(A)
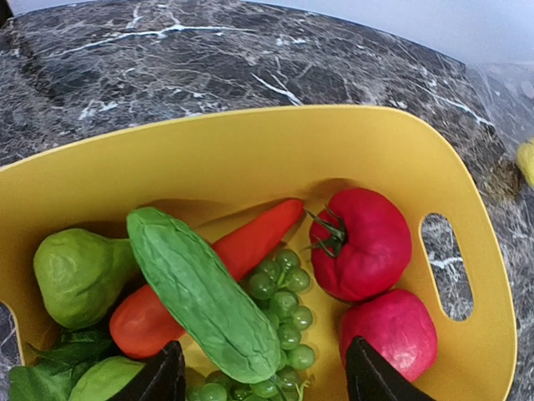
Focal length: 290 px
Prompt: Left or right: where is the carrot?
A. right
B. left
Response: B.

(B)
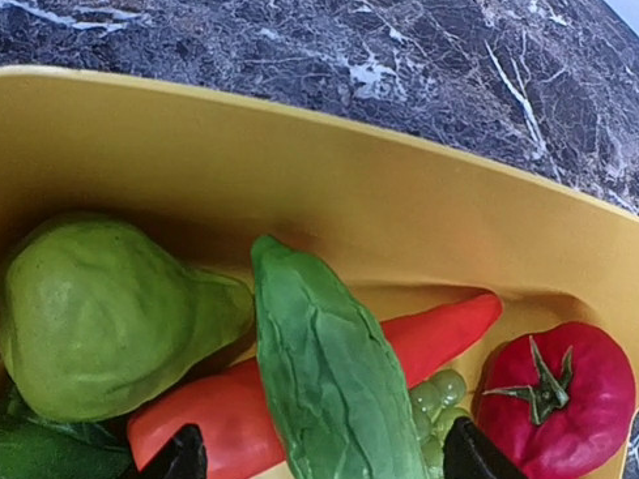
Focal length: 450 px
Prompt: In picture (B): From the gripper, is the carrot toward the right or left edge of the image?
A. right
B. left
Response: A.

